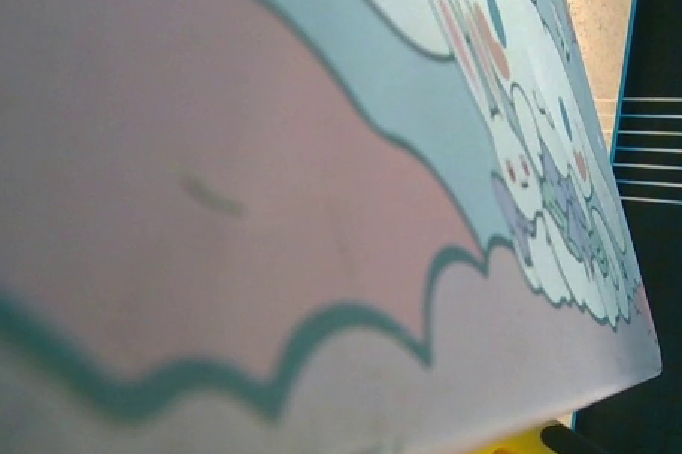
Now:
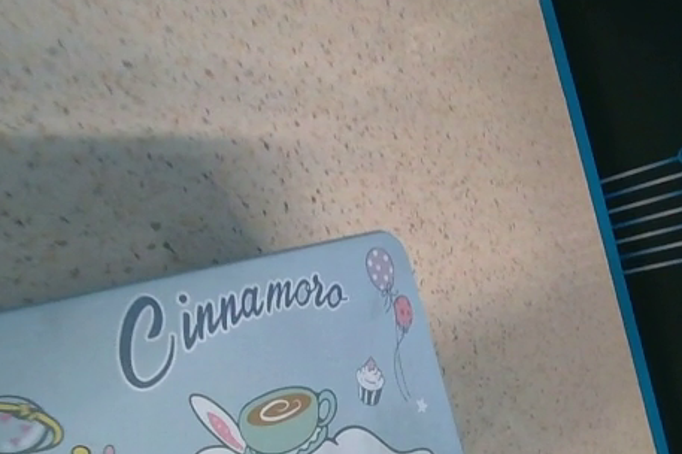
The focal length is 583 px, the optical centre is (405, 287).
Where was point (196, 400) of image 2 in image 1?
out of view
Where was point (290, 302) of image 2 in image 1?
out of view
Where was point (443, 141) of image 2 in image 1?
out of view
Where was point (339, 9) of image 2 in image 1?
out of view
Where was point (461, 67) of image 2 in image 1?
out of view
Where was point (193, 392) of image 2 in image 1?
out of view
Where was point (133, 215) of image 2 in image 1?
out of view
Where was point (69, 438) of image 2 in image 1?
out of view
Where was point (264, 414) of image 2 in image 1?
out of view
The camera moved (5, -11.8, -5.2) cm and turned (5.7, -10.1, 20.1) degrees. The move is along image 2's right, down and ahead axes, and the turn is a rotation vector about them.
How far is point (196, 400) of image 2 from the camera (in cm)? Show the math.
In image 1: out of view, so can't triangulate
Estimated depth ≈ 15.5 cm
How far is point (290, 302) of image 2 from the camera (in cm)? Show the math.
In image 1: out of view, so can't triangulate
Estimated depth ≈ 18.7 cm
